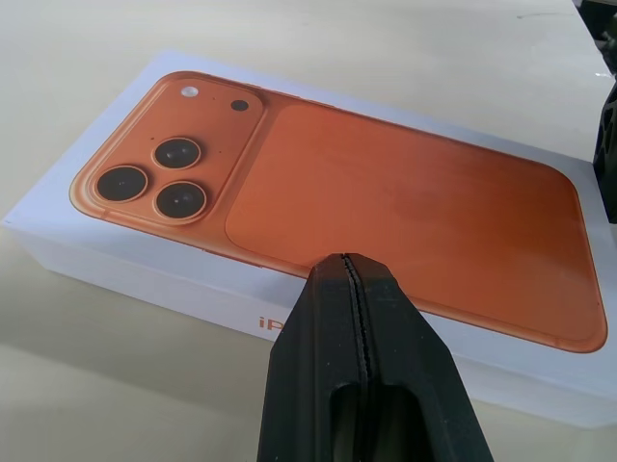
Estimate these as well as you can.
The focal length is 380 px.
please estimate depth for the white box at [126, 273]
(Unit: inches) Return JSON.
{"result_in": 4.2}
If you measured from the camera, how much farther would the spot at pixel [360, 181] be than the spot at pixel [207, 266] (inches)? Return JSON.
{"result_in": 0.9}
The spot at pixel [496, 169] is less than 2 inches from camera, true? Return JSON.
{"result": false}
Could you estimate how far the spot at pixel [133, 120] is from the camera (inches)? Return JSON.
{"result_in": 5.2}
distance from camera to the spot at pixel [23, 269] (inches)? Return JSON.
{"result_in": 4.8}
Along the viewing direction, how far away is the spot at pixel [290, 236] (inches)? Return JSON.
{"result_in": 4.2}
